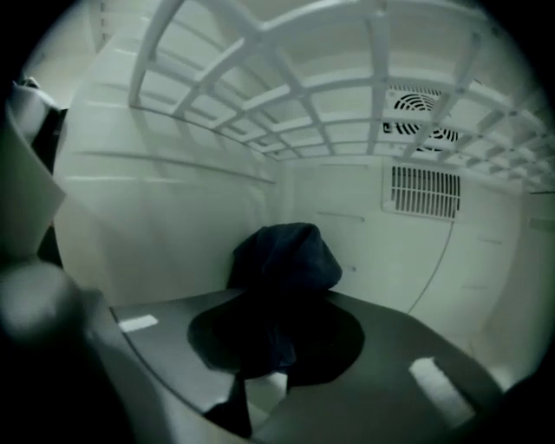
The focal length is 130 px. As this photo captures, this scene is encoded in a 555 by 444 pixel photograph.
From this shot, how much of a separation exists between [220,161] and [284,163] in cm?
9.8

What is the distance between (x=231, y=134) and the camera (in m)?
0.094

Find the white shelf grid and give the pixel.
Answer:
(287, 96)

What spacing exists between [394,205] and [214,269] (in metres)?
0.187

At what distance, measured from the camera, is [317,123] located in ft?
0.237

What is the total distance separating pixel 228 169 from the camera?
9.9 cm

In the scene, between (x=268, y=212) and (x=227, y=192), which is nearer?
(x=227, y=192)

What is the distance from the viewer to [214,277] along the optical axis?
9.5cm

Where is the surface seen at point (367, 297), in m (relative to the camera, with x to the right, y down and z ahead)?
(0.107, 0.097, 0.132)

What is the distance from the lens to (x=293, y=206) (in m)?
0.174

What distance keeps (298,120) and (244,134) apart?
0.174ft

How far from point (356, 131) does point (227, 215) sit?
6.47 inches

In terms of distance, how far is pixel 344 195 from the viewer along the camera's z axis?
5.60 inches

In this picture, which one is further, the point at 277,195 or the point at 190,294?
the point at 277,195

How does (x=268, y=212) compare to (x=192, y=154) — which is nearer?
(x=192, y=154)

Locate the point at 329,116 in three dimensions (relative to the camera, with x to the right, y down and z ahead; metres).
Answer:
(0.030, -0.064, 0.066)

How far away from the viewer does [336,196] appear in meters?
0.147

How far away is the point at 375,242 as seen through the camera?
0.129m

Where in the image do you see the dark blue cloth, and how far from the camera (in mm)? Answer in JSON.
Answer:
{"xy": [287, 260], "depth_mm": 90}
